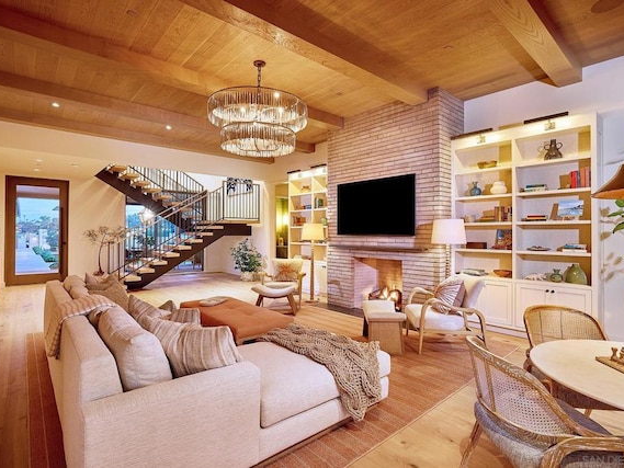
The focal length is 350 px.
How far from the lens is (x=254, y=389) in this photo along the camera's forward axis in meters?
1.87

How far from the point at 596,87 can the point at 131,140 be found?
7.43 m

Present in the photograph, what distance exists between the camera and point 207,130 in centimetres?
631

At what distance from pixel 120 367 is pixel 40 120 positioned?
596cm

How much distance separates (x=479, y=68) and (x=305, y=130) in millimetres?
3446

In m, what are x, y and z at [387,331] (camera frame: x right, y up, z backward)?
(0.83, -1.06, -3.79)

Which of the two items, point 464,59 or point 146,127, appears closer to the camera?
point 464,59

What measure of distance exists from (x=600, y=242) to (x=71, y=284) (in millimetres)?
5850

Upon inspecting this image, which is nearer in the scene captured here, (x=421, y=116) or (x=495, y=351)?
(x=495, y=351)

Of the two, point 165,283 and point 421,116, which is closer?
point 421,116

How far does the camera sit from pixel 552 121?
165 inches

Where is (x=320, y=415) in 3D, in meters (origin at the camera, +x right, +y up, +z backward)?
(0.06, -1.16, -2.22)

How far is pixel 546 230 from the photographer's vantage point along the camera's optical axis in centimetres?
456

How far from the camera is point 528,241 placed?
15.3 feet

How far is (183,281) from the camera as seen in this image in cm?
968

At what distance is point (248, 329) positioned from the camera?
3.37m

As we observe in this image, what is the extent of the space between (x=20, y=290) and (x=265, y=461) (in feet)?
27.0

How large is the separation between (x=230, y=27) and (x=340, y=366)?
327 cm

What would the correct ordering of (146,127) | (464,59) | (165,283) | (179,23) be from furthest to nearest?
1. (165,283)
2. (146,127)
3. (464,59)
4. (179,23)

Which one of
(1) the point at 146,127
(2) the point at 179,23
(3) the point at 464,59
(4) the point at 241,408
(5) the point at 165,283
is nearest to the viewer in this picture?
(4) the point at 241,408

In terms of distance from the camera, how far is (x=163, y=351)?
74.3 inches

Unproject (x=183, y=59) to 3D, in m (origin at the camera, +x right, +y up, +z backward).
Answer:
(-1.48, 2.01, -4.07)

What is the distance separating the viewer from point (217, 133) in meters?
6.62
